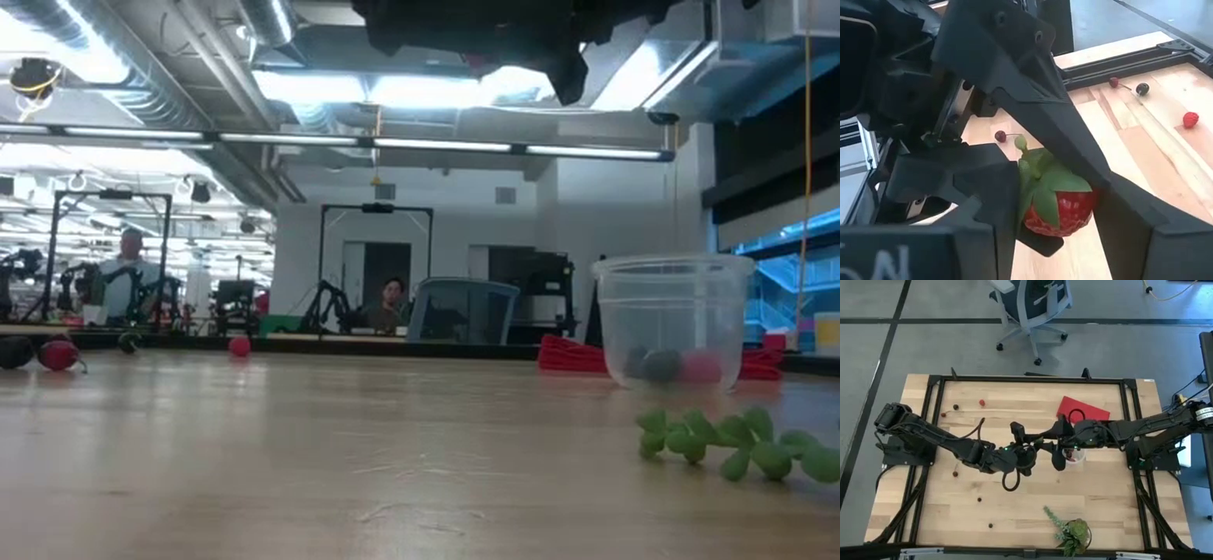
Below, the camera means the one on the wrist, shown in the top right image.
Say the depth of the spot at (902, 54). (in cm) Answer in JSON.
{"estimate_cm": 12}

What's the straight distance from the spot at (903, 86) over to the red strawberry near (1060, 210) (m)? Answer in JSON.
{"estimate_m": 0.09}

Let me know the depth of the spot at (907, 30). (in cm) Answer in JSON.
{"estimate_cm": 12}

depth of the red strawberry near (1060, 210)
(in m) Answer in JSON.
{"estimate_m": 0.09}

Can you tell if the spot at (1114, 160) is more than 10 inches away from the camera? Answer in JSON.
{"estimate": true}

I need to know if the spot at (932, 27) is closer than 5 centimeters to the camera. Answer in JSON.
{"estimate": false}

